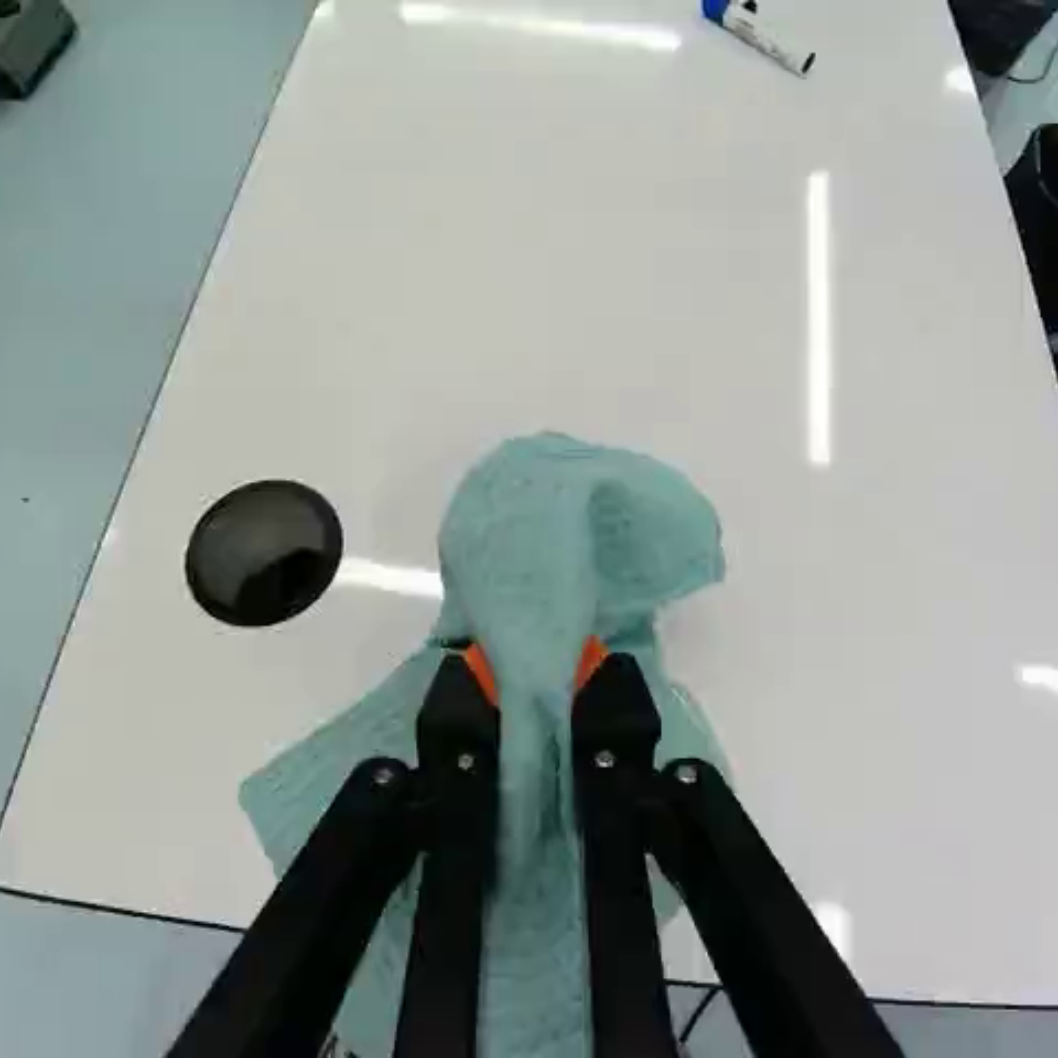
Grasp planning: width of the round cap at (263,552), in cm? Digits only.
9.1

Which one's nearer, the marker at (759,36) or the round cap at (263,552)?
round cap

